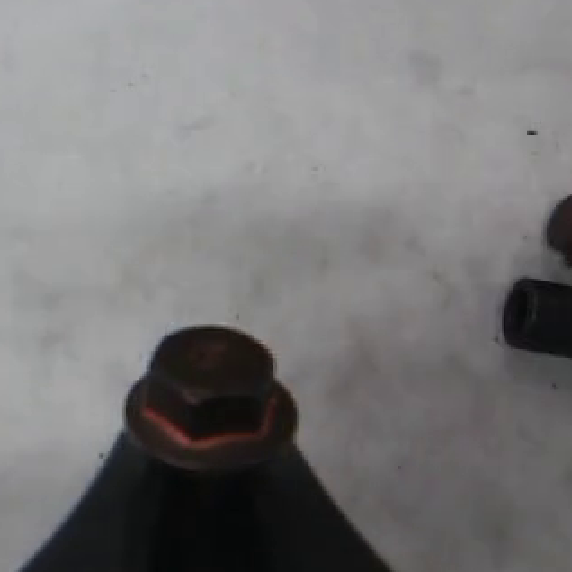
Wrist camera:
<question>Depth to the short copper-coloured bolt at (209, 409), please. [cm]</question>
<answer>Around 9.7 cm</answer>
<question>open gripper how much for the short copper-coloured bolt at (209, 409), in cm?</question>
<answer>Around 1.9 cm</answer>
